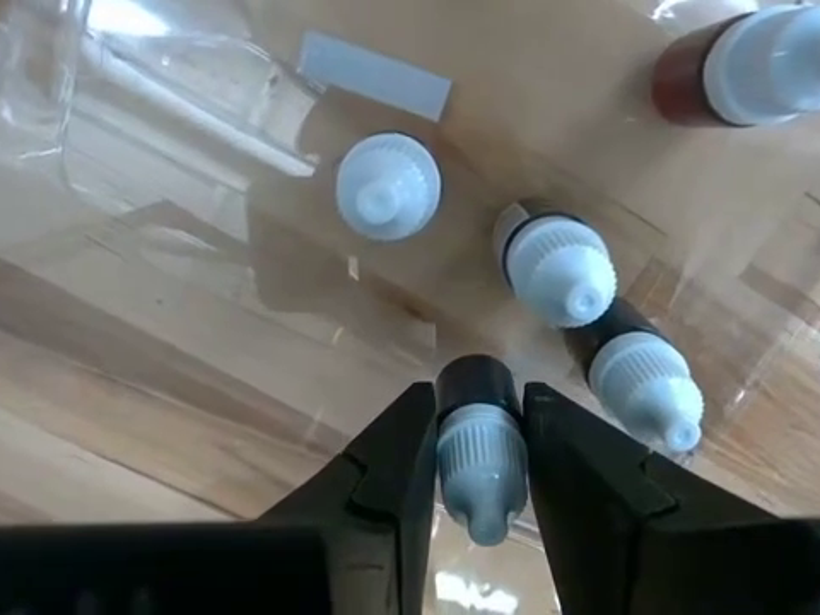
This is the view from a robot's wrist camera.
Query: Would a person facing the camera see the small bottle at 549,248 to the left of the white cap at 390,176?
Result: yes
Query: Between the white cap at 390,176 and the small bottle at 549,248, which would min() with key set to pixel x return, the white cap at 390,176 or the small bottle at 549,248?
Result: the white cap
